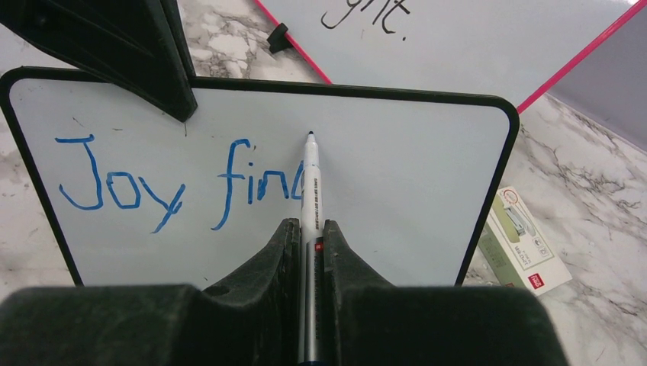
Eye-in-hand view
Tell me which of point 183,99 and point 581,187 sits nearer to the lens. -> point 183,99
Tell me which of point 412,226 and point 253,291 sits nearer to the lens. -> point 253,291
Tell me which of point 461,250 and point 552,169 sits nearer to the lens. -> point 461,250
